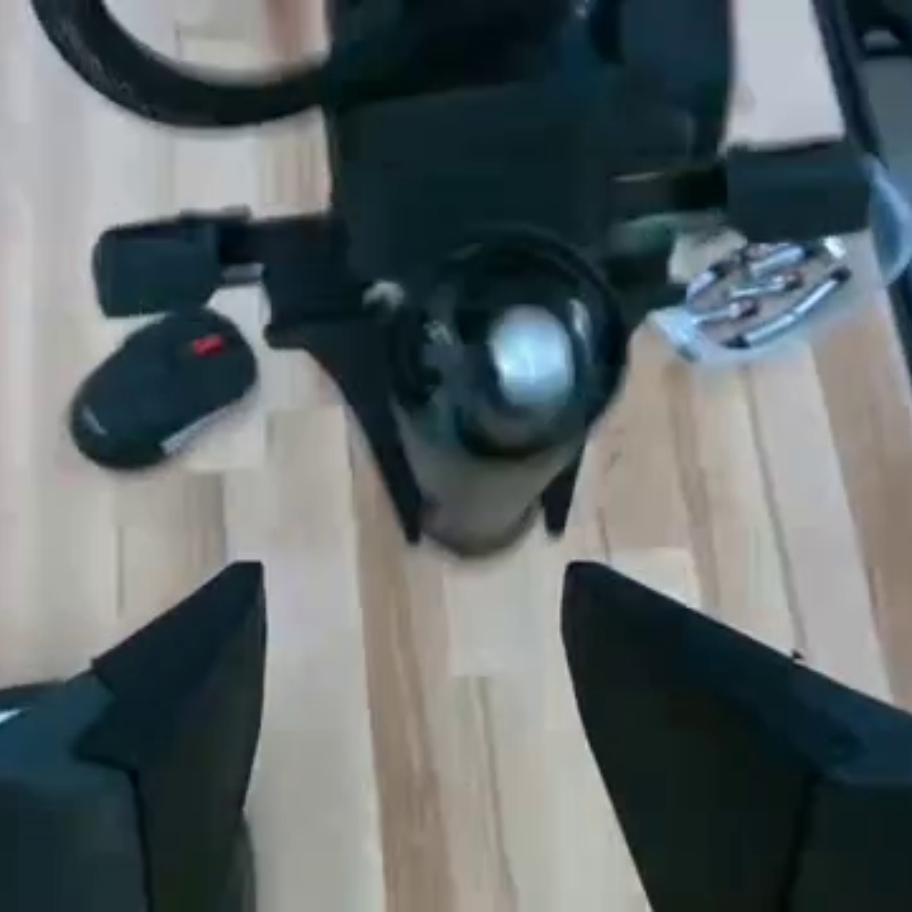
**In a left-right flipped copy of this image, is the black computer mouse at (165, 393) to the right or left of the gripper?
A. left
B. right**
B

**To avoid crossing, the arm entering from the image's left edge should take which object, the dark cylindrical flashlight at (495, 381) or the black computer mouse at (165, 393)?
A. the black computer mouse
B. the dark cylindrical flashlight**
A

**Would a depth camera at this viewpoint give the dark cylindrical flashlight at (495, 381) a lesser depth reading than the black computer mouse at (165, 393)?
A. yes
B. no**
A

